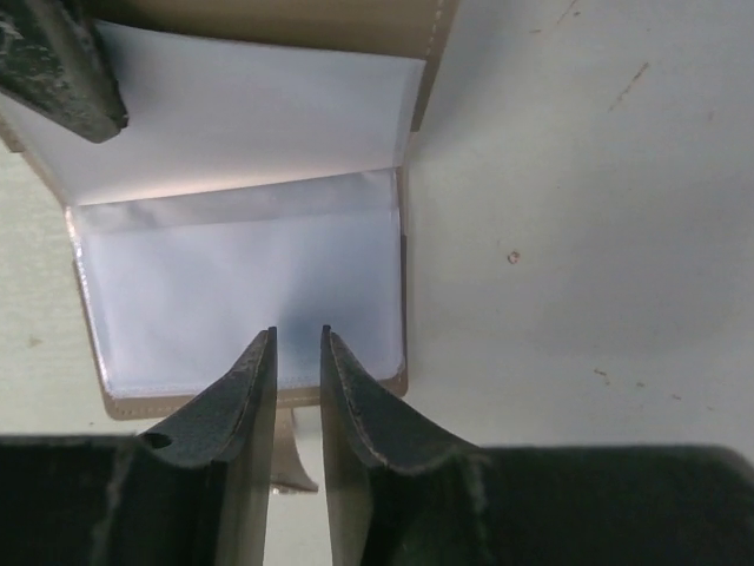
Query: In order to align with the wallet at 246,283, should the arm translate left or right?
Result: left
